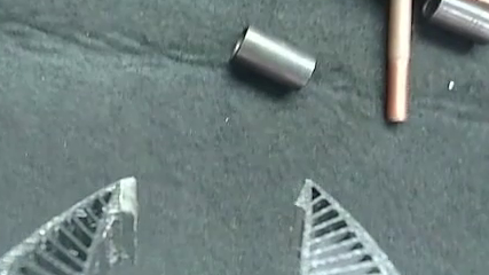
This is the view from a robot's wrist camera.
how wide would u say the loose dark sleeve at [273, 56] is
~16 millimetres.

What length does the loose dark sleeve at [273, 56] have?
~35 millimetres.

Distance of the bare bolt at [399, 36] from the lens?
~240 millimetres.

